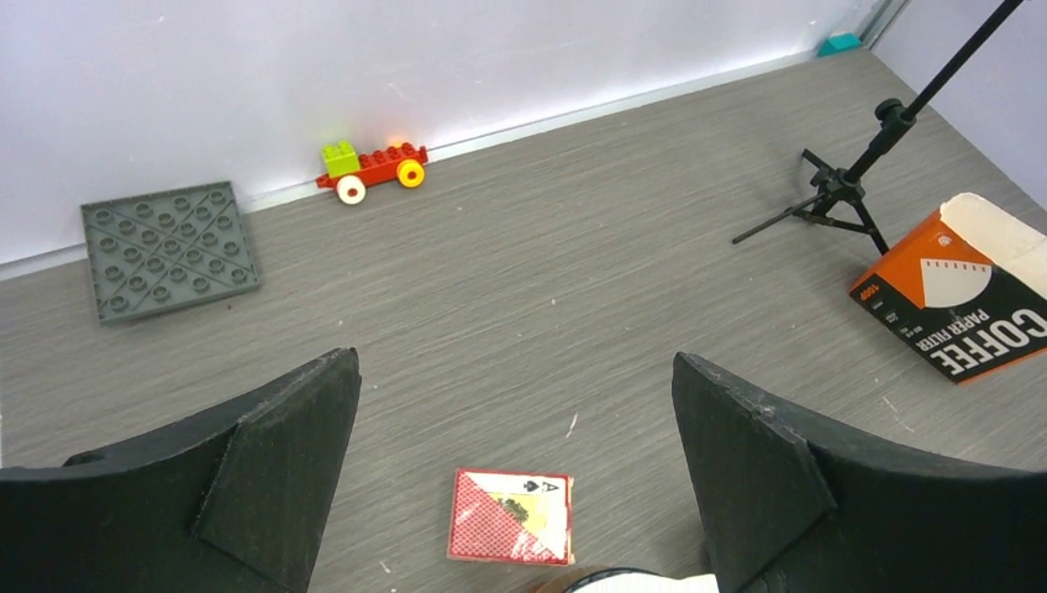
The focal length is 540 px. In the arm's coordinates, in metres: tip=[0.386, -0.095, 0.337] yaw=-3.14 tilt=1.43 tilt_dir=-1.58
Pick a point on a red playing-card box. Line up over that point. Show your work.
Red playing-card box: at (510, 507)
Spot straight below the gripper: (486, 531)
Error right in the picture: about 0.017 m
Error up in the picture: about 0.019 m
Picture right, in the arm's axes = (cos(yaw), sin(yaw)) = (cos(-3.14), sin(-3.14)) = (-1.000, -0.002)
Picture up, in the arm's axes = (-sin(yaw), cos(yaw)) = (0.002, -1.000)
Move = error right * picture right + error up * picture up = 0.017 * (-1.000, -0.002) + 0.019 * (0.002, -1.000) = (-0.017, -0.019) m
Target = tip + move = (0.386, -0.095) + (-0.017, -0.019) = (0.369, -0.114) m
Distance to move = sqrt((-0.017)^2 + (-0.019)^2) = 0.025 m
Already lined up (within 0.02 m)? 0.025 >= 0.02, so no
